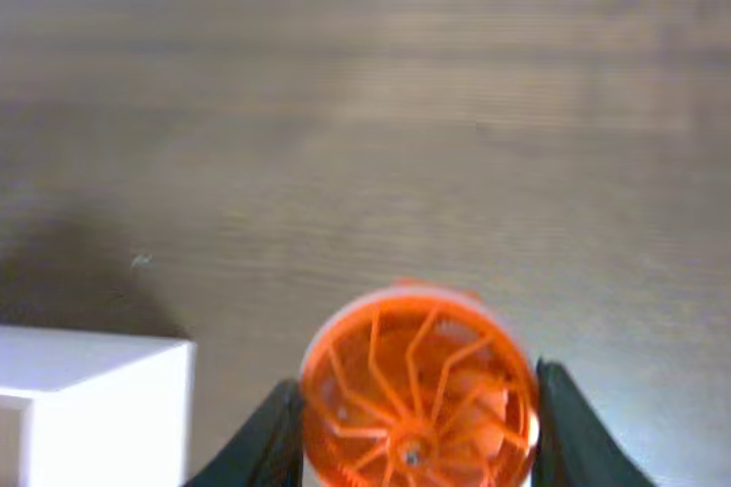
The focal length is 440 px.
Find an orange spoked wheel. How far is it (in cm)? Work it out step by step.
Location: (418, 383)
Edge pixels: (301, 385), (535, 385)
Size in the image = 535 - 301 = 234 px
Actual size ~ 4.6 cm
Distance = focal length * actual size / size in the image = 440 * 4.6 / 234 = 8.6 cm
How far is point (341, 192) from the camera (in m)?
0.259
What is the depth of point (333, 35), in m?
0.263
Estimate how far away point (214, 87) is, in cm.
27.0
